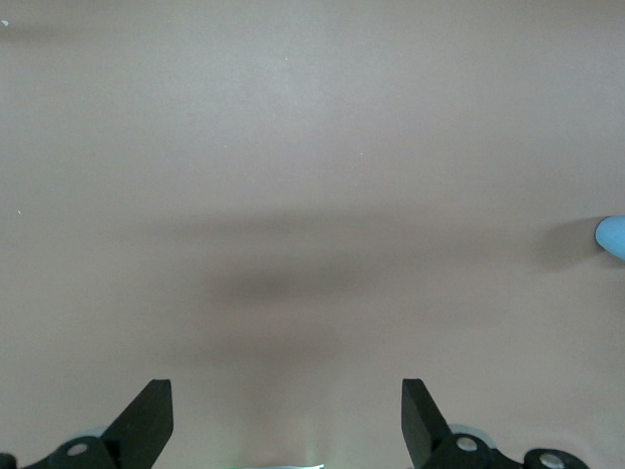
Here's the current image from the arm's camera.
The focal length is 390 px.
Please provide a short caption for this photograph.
Open gripper above a plain surface
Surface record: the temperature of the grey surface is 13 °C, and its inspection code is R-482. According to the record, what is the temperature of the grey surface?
13 °C
Quick one: the spot at (x=161, y=417) nearer the lens than the point at pixel (x=617, y=237)? True or false?
True.
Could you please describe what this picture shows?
The picture shows two black gripper fingers at the lower edge of the view over a mostly bare greyish surface with soft shadows, with a rounded light blue object partly visible at the right edge.
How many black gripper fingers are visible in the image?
Two
